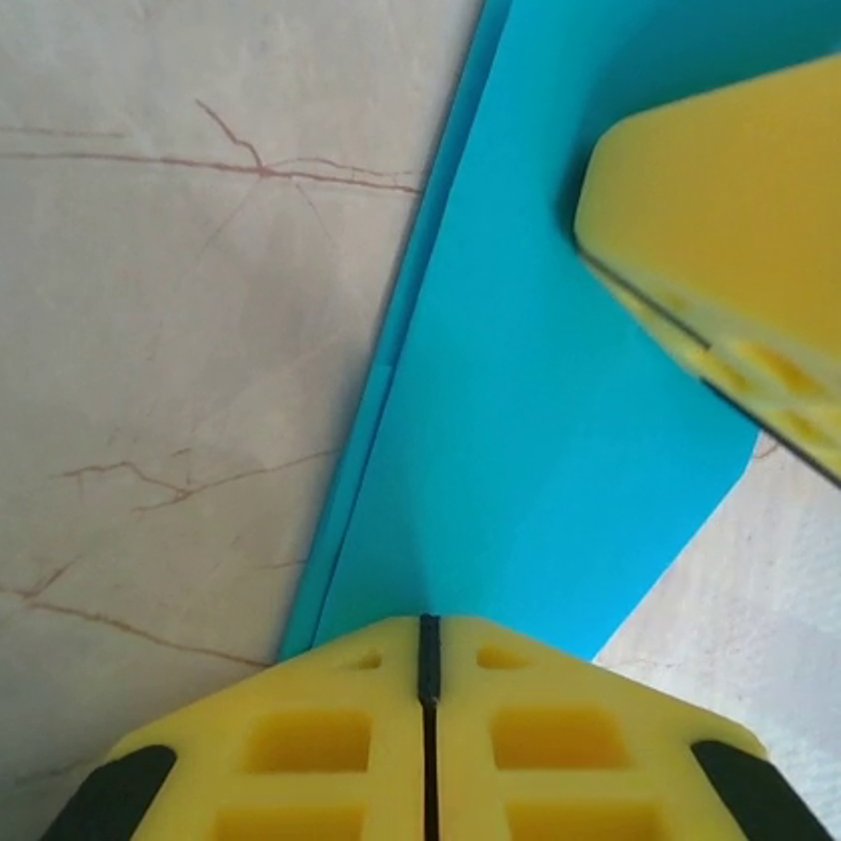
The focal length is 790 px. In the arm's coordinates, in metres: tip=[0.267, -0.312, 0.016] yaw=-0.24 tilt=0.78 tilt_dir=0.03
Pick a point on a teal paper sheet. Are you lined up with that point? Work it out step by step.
Teal paper sheet: at (533, 465)
Spot straight below the gripper: (413, 651)
Offset right in the image ≈ 0.019 m
Offset up in the image ≈ 0.019 m
Image right, in the arm's axes = (cos(yaw), sin(yaw)) = (cos(-0.24), sin(-0.24)) = (0.971, -0.238)
Image up, in the arm's axes = (-sin(yaw), cos(yaw)) = (0.238, 0.971)
Move = offset right · image right + offset up · image up = 0.019 · (0.971, -0.238) + 0.019 · (0.238, 0.971) = (0.023, 0.014) m
New position = tip + move = (0.267, -0.312) + (0.023, 0.014) = (0.290, -0.298) m
Length of the move = √(0.023² + 0.014²) = 0.027 m
Lined up (within 0.02 m)? 0.027 ≥ 0.02, so no
